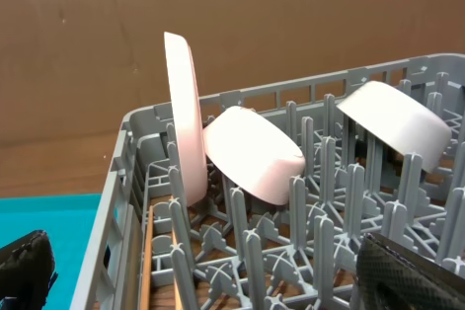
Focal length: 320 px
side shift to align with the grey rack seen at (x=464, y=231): right: 19.4 cm
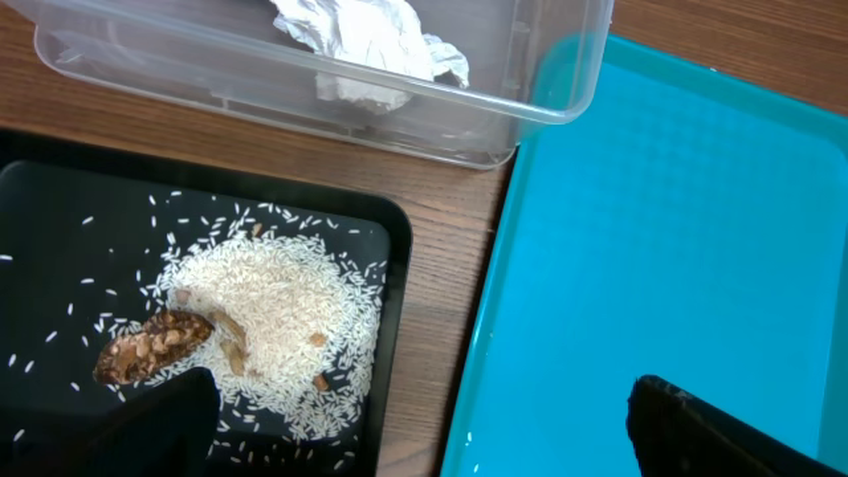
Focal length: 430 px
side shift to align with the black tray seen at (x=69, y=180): left: 22.3 cm
